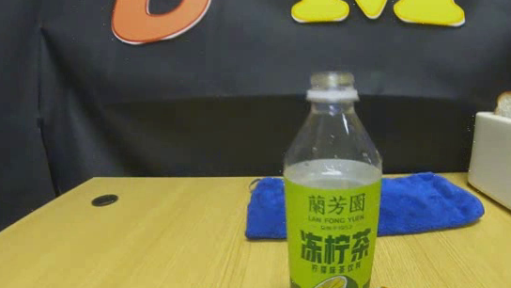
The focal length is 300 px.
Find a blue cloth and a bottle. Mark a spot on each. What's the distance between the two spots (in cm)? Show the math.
Blue cloth: at (427, 204), depth ≈ 38.6 cm
Bottle: at (331, 159), depth ≈ 15.5 cm
Gap across the image ≈ 17.4 cm
Depth gap = 38.6 - 15.5 = 23.1 cm
Total distance = √(gap across the image² + depth gap²) = √(17.4² + 23.1²) = 28.9 cm
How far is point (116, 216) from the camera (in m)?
0.40
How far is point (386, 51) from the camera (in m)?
0.47
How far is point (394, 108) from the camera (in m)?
0.49
